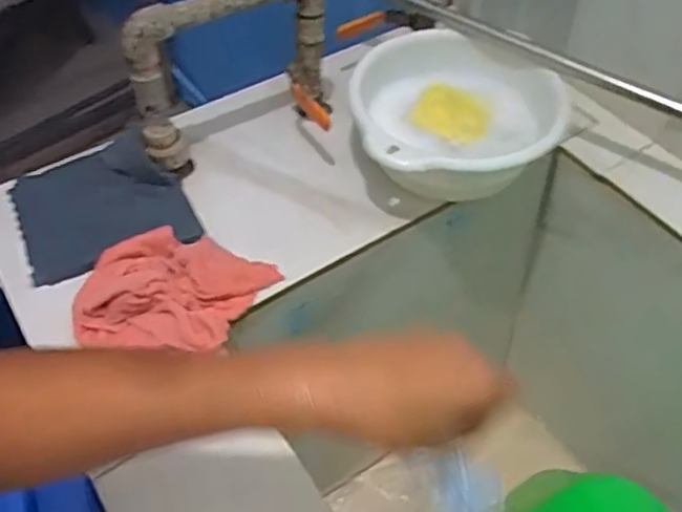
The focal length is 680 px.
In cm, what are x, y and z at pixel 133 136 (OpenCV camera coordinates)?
(-19.8, -11.4, 64.5)

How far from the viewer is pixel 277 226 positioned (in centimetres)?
62.5

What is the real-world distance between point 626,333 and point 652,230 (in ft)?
0.382

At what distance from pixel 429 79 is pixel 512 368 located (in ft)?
1.308

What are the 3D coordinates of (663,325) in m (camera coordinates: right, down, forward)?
(0.324, 0.070, 0.679)

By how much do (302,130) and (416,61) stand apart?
0.457 feet

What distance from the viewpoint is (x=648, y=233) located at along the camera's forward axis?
0.681m

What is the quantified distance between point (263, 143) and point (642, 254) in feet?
1.338

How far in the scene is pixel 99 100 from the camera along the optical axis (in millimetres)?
1803

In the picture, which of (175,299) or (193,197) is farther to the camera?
(193,197)

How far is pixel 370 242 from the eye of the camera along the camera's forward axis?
2.045 ft

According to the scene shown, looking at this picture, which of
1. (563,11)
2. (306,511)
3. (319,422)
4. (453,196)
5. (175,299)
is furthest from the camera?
(563,11)

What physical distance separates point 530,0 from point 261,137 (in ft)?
1.061

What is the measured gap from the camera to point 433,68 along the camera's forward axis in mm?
715

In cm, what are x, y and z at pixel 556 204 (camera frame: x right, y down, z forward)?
(24.7, -5.9, 77.3)

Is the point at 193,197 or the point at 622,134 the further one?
the point at 622,134

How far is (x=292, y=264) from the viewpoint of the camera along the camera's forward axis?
0.596 meters

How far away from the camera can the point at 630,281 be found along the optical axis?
70.7 centimetres

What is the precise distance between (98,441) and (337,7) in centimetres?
57.9

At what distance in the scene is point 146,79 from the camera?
22.98 inches

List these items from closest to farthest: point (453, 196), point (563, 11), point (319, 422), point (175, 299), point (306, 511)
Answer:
1. point (319, 422)
2. point (306, 511)
3. point (175, 299)
4. point (453, 196)
5. point (563, 11)

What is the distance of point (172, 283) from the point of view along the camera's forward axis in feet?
1.837

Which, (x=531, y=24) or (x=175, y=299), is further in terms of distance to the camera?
(x=531, y=24)
